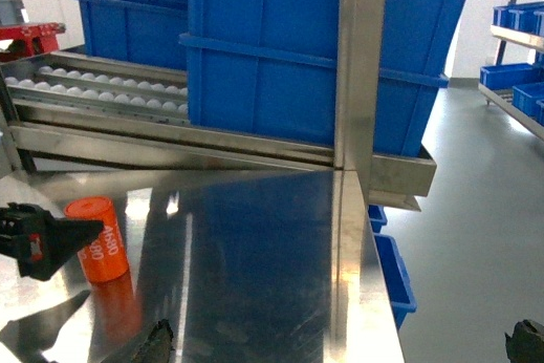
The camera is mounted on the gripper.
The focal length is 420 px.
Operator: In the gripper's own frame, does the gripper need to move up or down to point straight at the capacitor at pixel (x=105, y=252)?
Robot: down
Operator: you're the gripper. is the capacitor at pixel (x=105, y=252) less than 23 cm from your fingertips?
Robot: no
